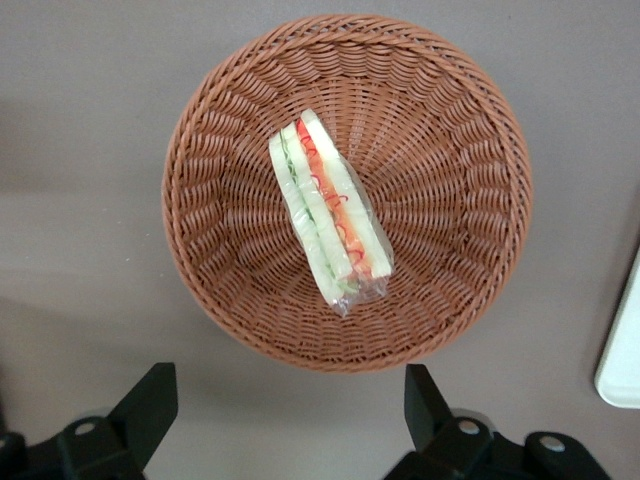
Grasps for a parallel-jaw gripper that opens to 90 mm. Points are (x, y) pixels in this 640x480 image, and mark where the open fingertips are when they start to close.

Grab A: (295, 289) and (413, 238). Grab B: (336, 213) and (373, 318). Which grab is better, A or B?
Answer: A

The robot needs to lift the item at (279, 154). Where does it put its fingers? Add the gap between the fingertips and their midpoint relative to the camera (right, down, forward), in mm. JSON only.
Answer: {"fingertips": [[303, 270], [387, 215]], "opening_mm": 69, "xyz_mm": [14, -1, 264]}

